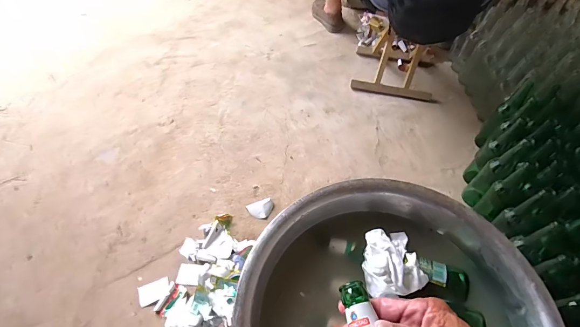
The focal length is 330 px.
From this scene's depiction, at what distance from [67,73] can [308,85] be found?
91.2 cm

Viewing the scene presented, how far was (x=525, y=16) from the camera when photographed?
1241mm

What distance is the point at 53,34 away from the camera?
1.400 m

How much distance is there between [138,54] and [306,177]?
2.888ft

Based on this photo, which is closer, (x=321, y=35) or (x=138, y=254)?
(x=138, y=254)

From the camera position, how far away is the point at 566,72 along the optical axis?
3.469 feet

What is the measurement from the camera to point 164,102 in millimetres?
1173

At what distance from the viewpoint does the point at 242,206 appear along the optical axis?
3.062 ft

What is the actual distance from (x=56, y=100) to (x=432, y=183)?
1.298 meters

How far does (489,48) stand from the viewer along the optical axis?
3.962 ft

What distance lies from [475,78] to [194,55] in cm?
109.0

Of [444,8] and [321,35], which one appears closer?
[444,8]

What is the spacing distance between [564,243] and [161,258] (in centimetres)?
96.0

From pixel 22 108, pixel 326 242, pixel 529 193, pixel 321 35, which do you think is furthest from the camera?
pixel 321 35

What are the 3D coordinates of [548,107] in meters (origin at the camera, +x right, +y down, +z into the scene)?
(0.723, -0.158, 0.926)

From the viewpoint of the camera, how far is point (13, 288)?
0.761 metres

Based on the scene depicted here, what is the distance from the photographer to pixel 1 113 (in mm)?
1111

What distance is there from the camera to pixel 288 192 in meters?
0.973

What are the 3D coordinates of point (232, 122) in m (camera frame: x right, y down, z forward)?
(-0.196, -0.139, 1.126)

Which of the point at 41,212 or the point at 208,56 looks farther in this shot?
the point at 208,56

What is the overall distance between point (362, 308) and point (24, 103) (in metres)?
1.337

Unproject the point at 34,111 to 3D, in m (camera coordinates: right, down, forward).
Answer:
(-0.871, -0.177, 1.125)

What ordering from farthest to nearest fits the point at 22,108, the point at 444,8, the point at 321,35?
the point at 321,35
the point at 22,108
the point at 444,8
